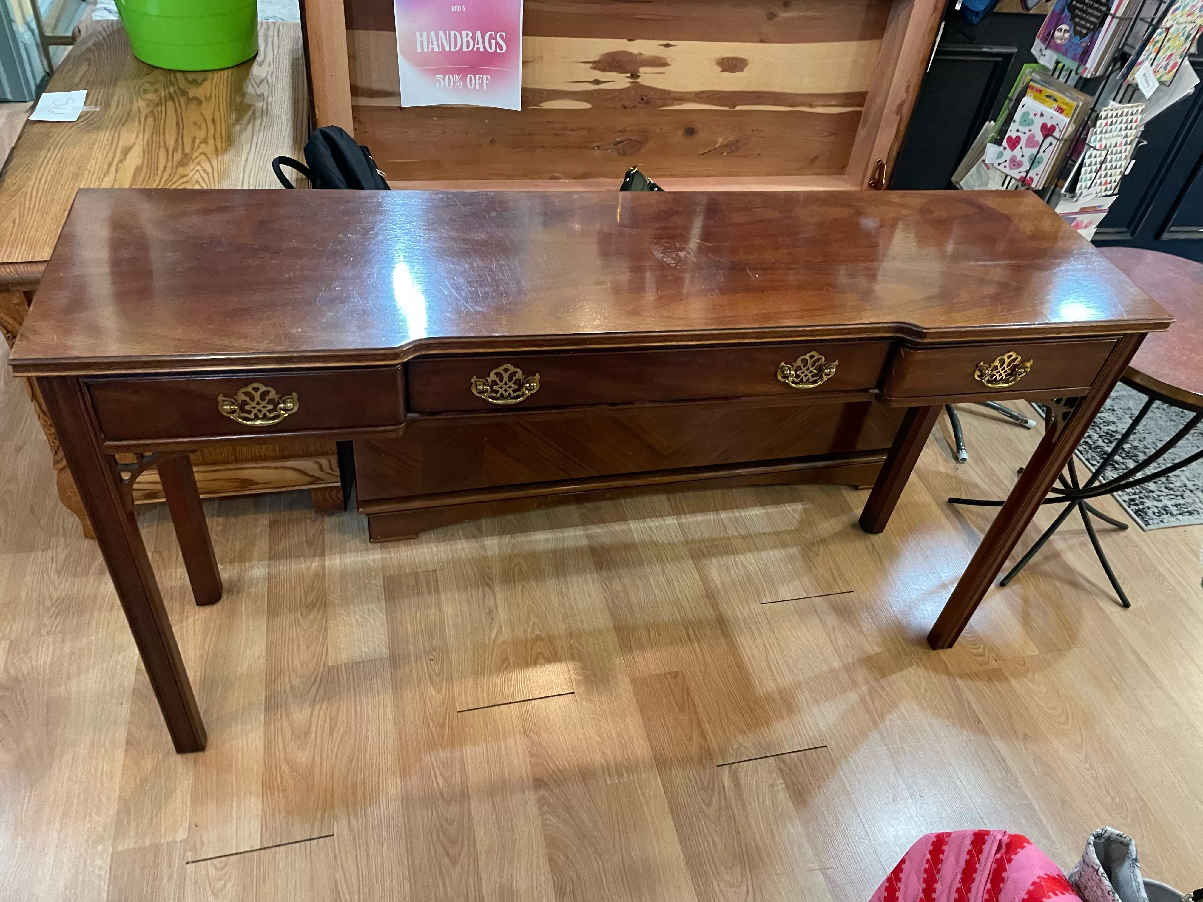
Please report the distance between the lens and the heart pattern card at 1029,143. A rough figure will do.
Roughly 237 cm
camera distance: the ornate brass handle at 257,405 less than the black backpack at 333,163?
Yes
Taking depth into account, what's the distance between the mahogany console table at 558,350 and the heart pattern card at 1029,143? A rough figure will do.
Roughly 125 cm
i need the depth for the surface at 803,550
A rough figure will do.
Roughly 236 cm
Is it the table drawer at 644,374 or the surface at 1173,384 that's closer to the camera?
The table drawer at 644,374
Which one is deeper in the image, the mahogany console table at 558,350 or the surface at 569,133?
The surface at 569,133
